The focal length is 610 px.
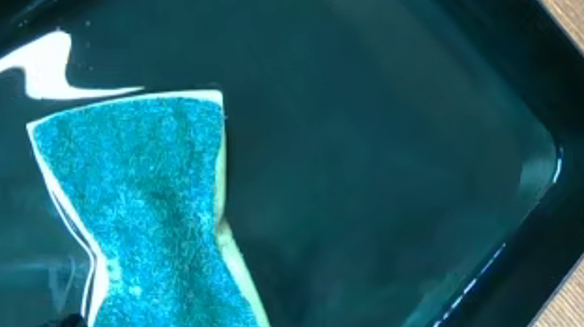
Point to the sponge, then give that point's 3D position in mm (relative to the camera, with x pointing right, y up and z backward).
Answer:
(158, 243), at (-36, -22, -181)

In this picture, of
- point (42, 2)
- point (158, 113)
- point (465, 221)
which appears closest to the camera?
point (158, 113)

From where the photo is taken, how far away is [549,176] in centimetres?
23.5

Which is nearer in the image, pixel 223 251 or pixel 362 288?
pixel 223 251

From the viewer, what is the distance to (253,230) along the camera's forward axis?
0.707ft

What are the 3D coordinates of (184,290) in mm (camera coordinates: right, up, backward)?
(-29, -36, -182)

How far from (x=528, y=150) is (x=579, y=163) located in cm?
2.1

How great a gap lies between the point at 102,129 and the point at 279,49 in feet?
0.231

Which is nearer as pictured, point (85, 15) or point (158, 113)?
point (158, 113)

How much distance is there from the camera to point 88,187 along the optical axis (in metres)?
0.179

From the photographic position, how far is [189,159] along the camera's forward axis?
184mm

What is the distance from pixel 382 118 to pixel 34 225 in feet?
0.391

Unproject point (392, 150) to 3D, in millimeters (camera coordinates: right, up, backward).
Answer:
(38, 5, -225)

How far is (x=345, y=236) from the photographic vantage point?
0.725 ft

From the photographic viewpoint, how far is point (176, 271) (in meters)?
0.182

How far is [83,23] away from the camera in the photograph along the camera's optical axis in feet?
0.686

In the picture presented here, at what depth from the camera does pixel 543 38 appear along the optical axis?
20.5cm

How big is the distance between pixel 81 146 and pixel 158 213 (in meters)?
0.027
